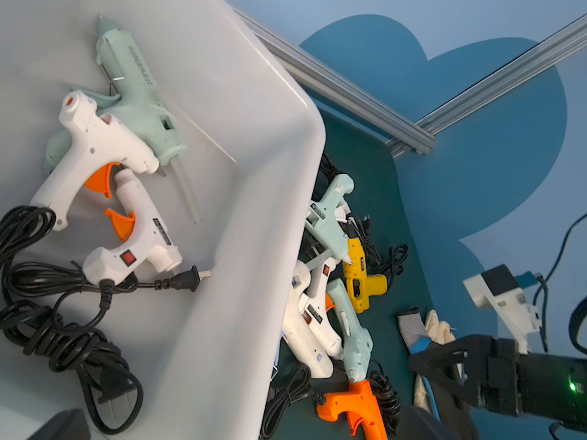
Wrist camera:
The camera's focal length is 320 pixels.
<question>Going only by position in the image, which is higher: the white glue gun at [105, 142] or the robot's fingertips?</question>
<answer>the white glue gun at [105, 142]</answer>
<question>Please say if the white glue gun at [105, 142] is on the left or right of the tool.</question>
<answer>left</answer>
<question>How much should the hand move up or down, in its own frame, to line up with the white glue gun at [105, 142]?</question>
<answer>28 mm up</answer>
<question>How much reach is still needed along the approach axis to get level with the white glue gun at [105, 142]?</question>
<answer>about 210 mm</answer>
